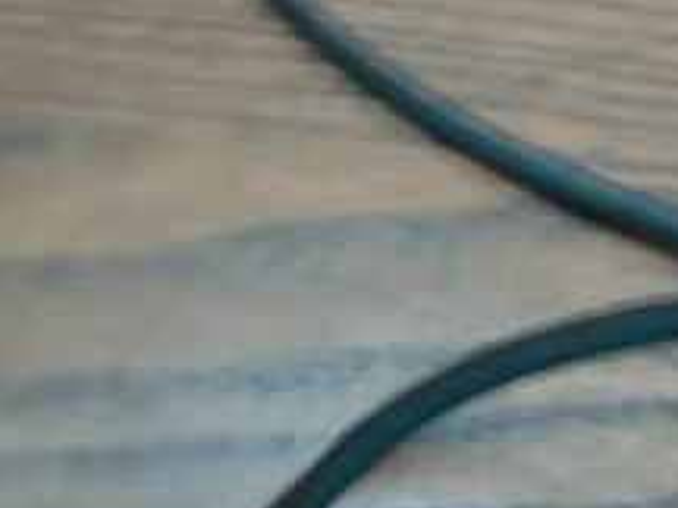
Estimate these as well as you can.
Query: Is it more than 20 centimeters from the camera to pixel (152, 152)?
Result: no
Query: what depth is pixel (98, 497) at
Measure in centimeters.
Result: 10.4 centimeters
Query: What's the distance to pixel (302, 337) from the camera position, in centimeters?
Result: 11.8 centimeters
